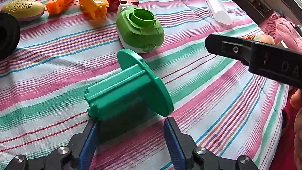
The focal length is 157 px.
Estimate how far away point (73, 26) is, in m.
0.192
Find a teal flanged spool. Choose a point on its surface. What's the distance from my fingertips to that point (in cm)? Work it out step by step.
Where the fingertips would meet: pixel (131, 118), depth ≈ 13.1 cm
Teal flanged spool: pixel (127, 88), depth ≈ 11.8 cm
Ahead = object depth - fingertip depth = 11.8 - 13.1 = -1.3 cm
Right of the fingertips ≈ -0.3 cm
Down from the fingertips ≈ -2.7 cm
Straight-line distance = √(ahead² + right² + down²) = √((-1.3)² + (-0.3)² + (-2.7)²) = 3.0 cm
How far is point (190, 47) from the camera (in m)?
0.216
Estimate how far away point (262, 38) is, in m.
0.299
